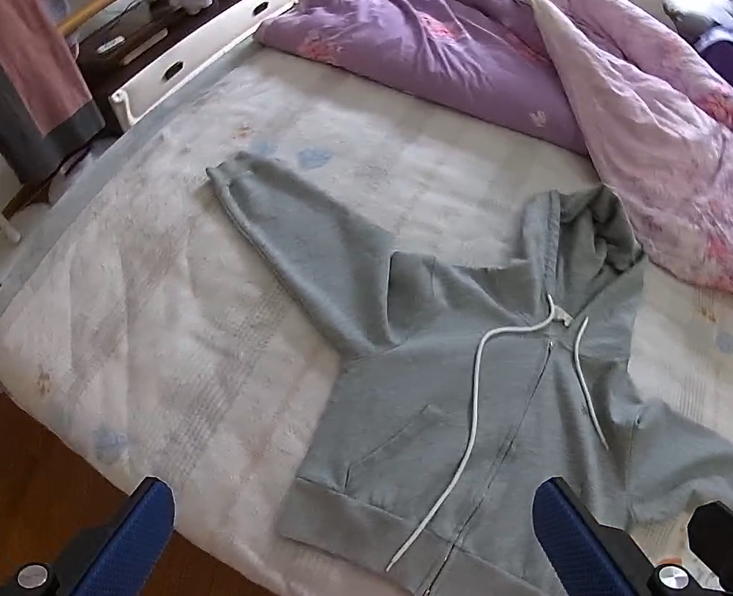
<question>Which has the larger distance to the camera, the spot at (396, 201) or the hoodie at (472, 426)? Reply in plain English.</question>
<answer>Between the spot at (396, 201) and the hoodie at (472, 426), the greater distance from the camera belongs to the spot at (396, 201).</answer>
<question>In this picture, how far from the camera is the spot at (7, 327)? Reply in plain English.</question>
<answer>From the look of it, the spot at (7, 327) is 58.0 centimeters from the camera.</answer>
<question>Tell me the distance from the viewpoint to the spot at (386, 90). Reply in plain English.</question>
<answer>In this image, the depth of the spot at (386, 90) is roughly 87.7 centimeters.</answer>
<question>The spot at (208, 453) vs the spot at (120, 291): is the first one farther from the camera?</question>
<answer>no</answer>
<question>Distance of the spot at (396, 201) relative to the hoodie at (472, 426)? Reply in plain English.</question>
<answer>Measured in 3D, the distance from the hoodie at (472, 426) to the spot at (396, 201) is 37.8 centimeters.</answer>
